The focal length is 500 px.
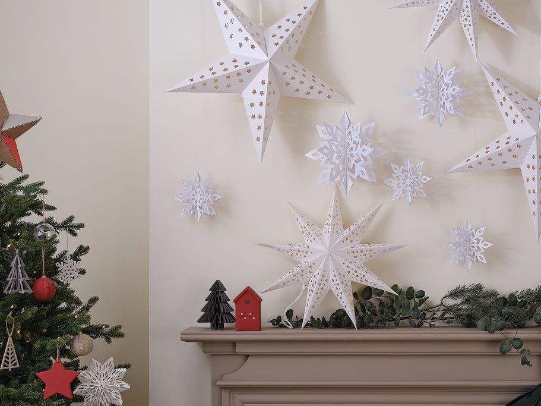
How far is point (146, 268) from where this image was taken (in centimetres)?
199

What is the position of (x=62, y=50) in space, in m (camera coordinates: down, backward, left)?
(-0.58, -1.97, 0.79)

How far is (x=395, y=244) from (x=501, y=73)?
72 centimetres

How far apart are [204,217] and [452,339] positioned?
957mm

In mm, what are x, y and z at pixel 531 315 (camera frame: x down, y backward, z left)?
(375, -1595, -868)

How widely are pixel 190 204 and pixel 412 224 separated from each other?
79cm

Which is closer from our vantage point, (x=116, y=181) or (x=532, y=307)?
(x=532, y=307)

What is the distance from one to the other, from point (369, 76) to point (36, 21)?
1.27 metres

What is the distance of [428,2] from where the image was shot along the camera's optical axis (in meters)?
1.70

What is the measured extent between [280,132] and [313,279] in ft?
1.79

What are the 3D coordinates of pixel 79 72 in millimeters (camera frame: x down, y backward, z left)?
(-500, -1982, 725)

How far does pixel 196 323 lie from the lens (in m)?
1.84

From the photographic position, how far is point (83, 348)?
1.47m

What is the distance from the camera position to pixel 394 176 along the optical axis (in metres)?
1.72

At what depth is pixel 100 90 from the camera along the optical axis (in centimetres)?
199

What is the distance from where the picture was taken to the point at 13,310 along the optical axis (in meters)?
1.42

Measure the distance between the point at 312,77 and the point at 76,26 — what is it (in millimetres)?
959

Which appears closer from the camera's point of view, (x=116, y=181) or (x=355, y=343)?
(x=355, y=343)

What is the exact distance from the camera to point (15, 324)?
1385mm

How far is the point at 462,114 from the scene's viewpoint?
1.66m
